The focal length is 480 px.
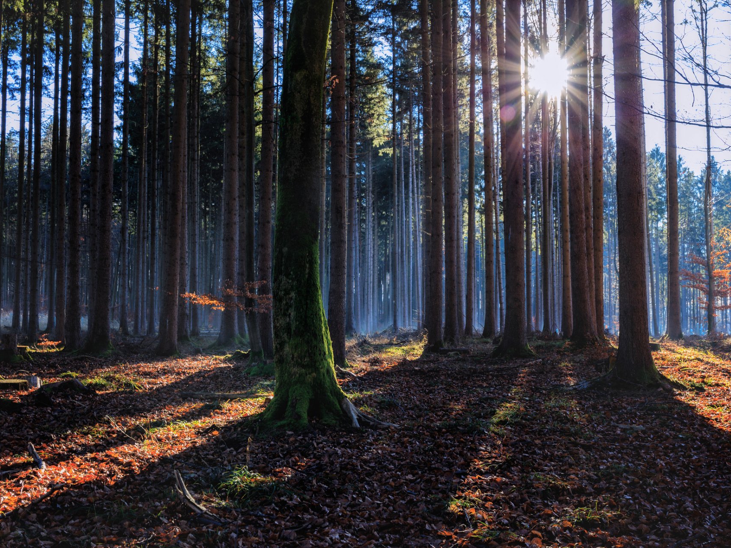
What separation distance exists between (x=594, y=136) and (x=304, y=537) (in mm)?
14344

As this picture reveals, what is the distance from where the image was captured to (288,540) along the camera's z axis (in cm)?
361

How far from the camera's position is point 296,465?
16.4ft

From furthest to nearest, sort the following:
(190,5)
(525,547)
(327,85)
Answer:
(190,5), (327,85), (525,547)

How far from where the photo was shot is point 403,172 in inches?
1156

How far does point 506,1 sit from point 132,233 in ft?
119

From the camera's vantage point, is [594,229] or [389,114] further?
[389,114]

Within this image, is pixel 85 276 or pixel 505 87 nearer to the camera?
pixel 505 87

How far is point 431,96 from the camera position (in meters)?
14.9

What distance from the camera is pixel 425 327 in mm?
22401

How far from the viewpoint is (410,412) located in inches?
299

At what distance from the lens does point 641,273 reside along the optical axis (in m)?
8.27

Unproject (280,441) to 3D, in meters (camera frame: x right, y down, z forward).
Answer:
(-1.01, 1.98, 5.68)

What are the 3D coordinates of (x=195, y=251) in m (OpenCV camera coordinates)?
(-7.07, -0.95, 19.87)

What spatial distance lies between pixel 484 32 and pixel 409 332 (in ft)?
50.5

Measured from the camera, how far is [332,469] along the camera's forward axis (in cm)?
495

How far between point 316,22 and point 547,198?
16.1 meters

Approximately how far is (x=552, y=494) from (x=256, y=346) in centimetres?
937

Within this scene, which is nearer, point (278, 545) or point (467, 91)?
point (278, 545)

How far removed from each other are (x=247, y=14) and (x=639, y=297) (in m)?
12.4

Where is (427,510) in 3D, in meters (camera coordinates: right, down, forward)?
(0.54, 2.07, 4.19)

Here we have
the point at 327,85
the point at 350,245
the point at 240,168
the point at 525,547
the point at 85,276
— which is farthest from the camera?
the point at 85,276

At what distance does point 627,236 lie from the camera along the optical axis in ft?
26.9
